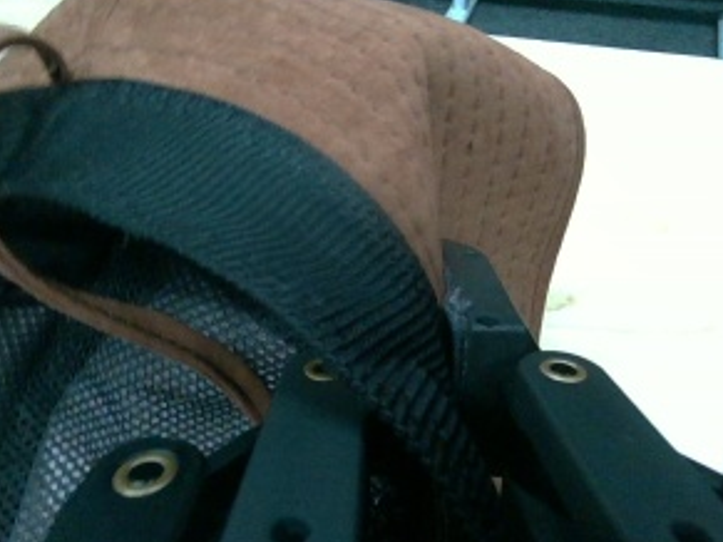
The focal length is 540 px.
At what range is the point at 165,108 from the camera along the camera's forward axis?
0.10 meters

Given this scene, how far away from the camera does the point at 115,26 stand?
0.14 meters

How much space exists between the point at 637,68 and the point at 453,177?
0.34m

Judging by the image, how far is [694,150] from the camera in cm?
33.9

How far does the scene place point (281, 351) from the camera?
11.0 centimetres

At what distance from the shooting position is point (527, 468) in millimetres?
68

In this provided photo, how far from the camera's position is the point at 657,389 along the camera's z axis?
0.24 meters

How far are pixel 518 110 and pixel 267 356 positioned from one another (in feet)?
0.35

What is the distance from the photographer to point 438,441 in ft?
0.23

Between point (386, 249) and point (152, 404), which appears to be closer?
point (386, 249)

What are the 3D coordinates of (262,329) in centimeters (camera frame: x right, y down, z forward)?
(-2.1, 1.2, 11.3)

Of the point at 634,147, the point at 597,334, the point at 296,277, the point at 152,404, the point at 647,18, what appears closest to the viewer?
the point at 296,277

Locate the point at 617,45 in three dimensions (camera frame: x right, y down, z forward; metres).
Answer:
(0.709, -0.623, 1.478)

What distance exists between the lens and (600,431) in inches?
2.39

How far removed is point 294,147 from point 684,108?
14.60 inches

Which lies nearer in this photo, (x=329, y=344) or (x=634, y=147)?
(x=329, y=344)

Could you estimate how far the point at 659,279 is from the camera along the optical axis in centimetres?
28.0

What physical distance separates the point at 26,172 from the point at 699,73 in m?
0.44

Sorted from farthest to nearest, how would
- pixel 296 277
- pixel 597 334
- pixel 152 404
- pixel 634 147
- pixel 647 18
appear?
pixel 647 18, pixel 634 147, pixel 597 334, pixel 152 404, pixel 296 277

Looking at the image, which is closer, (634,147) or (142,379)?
(142,379)

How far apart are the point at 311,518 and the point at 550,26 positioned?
1.77 meters

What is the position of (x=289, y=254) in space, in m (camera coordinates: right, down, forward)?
(-0.011, -0.002, 0.081)

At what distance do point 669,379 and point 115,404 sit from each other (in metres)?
0.23
